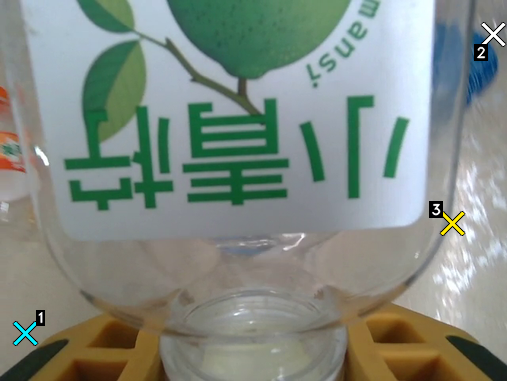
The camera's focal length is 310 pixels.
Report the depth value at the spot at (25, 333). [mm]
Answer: 268 millimeters
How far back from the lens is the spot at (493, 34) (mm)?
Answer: 254 millimeters
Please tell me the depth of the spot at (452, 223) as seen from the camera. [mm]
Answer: 228 millimeters
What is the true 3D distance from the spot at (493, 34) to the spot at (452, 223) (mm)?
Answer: 164 millimeters
